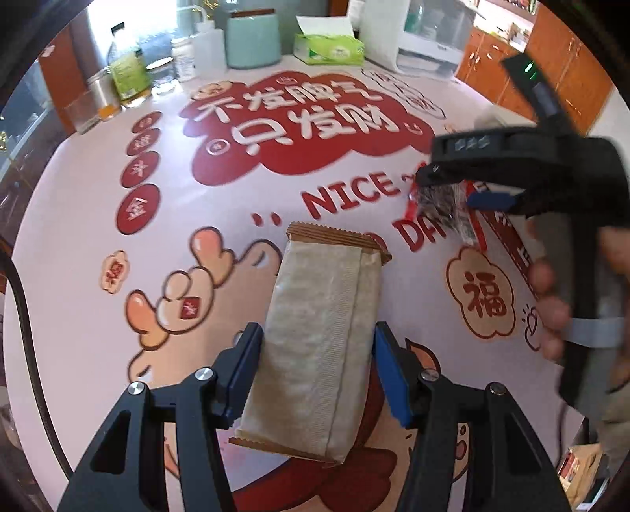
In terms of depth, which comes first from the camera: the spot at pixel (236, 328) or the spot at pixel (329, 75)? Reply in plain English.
I'd say the spot at pixel (236, 328).

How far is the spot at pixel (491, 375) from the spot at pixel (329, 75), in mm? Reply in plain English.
Best guess: 490 mm.

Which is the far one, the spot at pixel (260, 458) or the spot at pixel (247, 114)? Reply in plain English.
The spot at pixel (247, 114) is the more distant one.

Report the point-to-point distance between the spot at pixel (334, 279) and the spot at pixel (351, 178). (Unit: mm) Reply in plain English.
About 125 mm apart.

